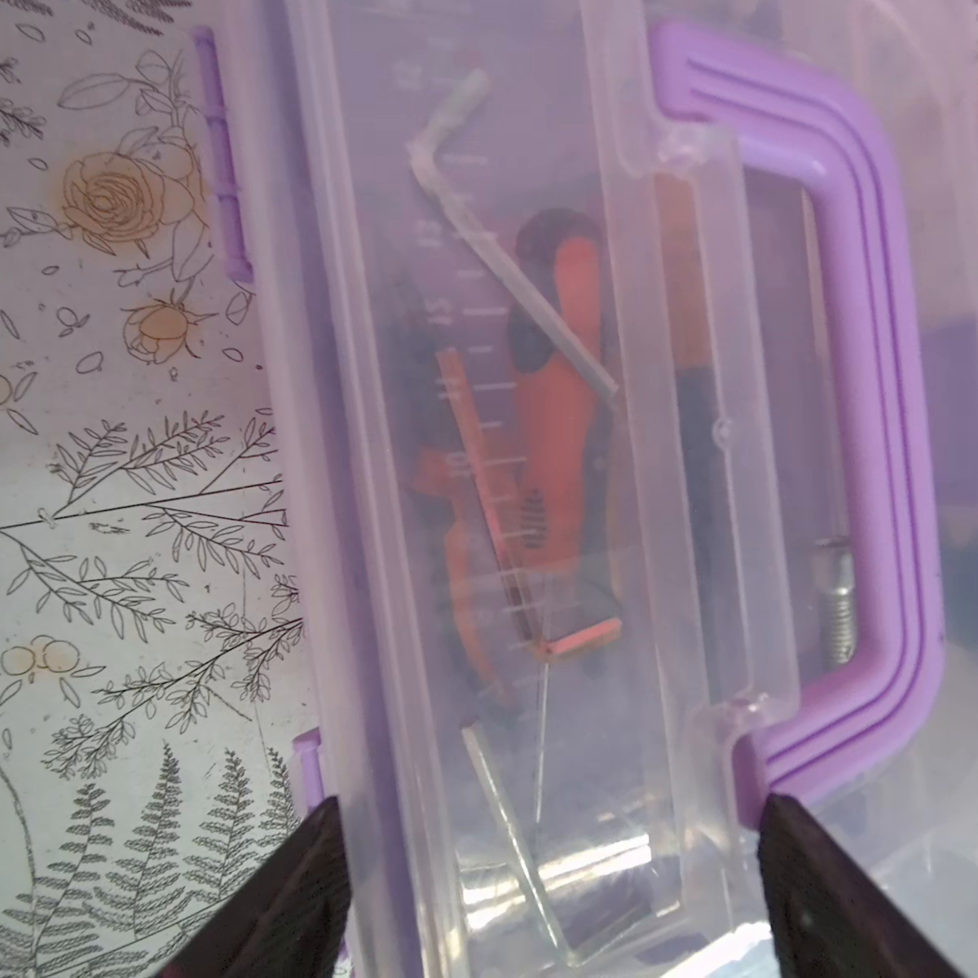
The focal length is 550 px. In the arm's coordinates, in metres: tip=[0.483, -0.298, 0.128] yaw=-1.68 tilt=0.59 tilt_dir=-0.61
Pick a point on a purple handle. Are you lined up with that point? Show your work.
Purple handle: at (808, 130)
Going straight down, the gripper lands at: (459, 674)
Gap right in the image ≈ 0.043 m
Gap up in the image ≈ 0.115 m
Image right, in the arm's axes = (cos(yaw), sin(yaw)) = (cos(-1.68), sin(-1.68)) = (-0.109, -0.994)
Image up, in the arm's axes = (-sin(yaw), cos(yaw)) = (0.994, -0.109)
Move = gap right * image right + gap up * image up = 0.043 * (-0.109, -0.994) + 0.115 * (0.994, -0.109) = (0.110, -0.055) m
New position = tip + move = (0.483, -0.298) + (0.110, -0.055) = (0.593, -0.353) m
Length of the move = sqrt(0.110^2 + (-0.055)^2) = 0.123 m
Lined up (within 0.02 m)? 0.123 >= 0.02, so no
